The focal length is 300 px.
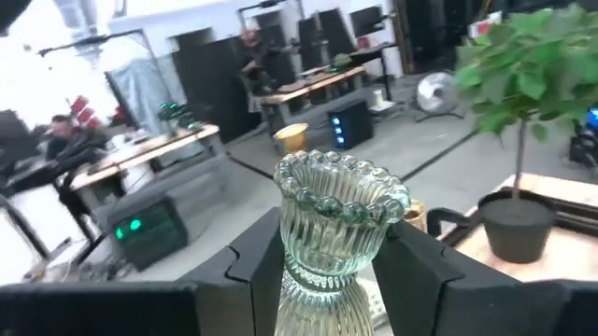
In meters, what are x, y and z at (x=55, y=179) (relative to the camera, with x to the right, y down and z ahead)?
(-1.927, 0.076, 2.348)

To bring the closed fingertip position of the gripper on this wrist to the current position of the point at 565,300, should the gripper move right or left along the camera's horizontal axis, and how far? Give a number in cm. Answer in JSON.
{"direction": "right", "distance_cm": 2.1}

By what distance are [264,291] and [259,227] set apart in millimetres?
21

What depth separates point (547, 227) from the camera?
565 millimetres

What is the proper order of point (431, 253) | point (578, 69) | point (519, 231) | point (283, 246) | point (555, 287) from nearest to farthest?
1. point (555, 287)
2. point (431, 253)
3. point (283, 246)
4. point (578, 69)
5. point (519, 231)

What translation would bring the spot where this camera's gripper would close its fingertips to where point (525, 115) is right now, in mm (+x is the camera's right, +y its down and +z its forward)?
(323, -100, 335)

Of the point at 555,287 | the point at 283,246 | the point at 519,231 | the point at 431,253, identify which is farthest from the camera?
the point at 519,231

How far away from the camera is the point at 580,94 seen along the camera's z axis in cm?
41.3

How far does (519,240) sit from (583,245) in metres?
0.170

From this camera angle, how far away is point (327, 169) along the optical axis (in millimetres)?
106

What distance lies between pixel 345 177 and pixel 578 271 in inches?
27.71

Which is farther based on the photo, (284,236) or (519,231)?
(519,231)

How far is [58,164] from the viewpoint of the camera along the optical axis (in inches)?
91.41

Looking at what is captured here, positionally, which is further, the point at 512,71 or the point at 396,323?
the point at 512,71

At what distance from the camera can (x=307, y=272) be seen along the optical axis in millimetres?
89

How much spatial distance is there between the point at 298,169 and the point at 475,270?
5.8 cm

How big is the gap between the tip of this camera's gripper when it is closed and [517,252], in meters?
0.645

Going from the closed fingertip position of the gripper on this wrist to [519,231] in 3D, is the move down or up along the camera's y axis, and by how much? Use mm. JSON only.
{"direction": "down", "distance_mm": 98}

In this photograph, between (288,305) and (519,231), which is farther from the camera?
(519,231)

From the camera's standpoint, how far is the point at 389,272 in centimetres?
8.5

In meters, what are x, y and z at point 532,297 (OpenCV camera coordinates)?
(0.031, 0.017, 0.040)

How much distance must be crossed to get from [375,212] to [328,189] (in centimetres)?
2.8

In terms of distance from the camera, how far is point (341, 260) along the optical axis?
0.276ft

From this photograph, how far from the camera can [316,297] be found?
0.091 metres

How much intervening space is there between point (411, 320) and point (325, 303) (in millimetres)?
27

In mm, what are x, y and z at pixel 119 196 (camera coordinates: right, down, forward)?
(-1502, 218, 2478)

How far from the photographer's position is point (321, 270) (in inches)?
3.42
